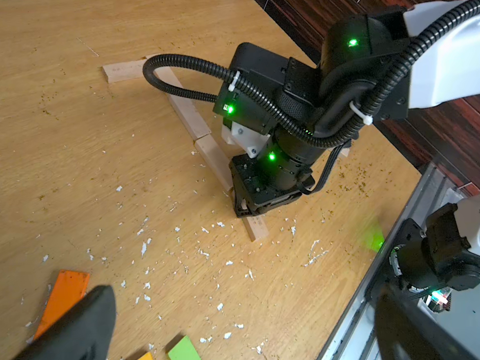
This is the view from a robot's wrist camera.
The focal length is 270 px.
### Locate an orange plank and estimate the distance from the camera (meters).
[62, 296], 0.275 metres

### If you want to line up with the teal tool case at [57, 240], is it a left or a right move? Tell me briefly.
There isn't a teal tool case in this view.

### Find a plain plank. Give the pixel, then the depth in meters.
[256, 227], 0.394 metres

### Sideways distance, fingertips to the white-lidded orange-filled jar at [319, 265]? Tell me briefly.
The camera can't see the white-lidded orange-filled jar from here.

